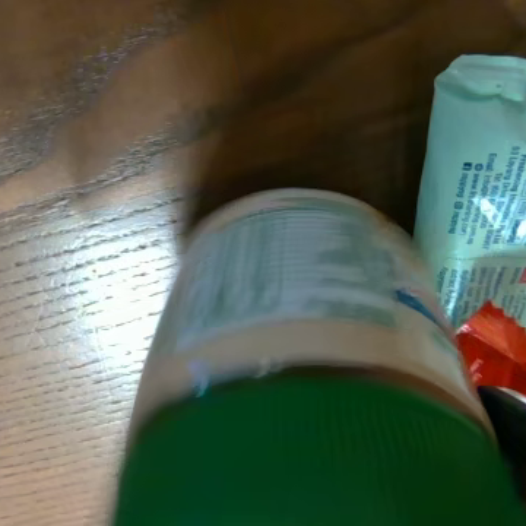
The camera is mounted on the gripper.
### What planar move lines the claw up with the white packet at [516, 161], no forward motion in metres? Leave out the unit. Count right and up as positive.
(0.064, 0.048)

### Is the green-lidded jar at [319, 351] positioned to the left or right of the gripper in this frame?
right

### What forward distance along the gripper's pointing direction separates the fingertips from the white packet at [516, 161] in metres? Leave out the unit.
0.031

